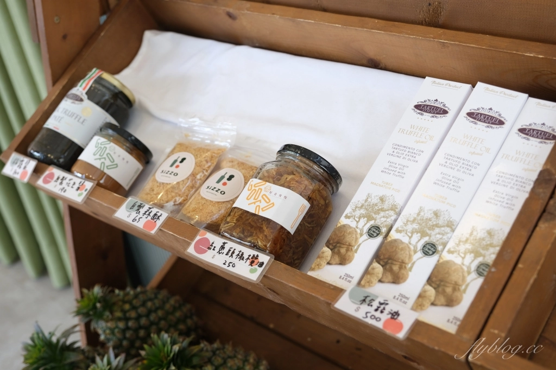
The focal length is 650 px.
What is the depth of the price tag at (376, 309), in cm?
59.2
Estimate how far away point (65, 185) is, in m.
0.89
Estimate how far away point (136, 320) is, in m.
1.10
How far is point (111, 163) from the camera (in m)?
0.85
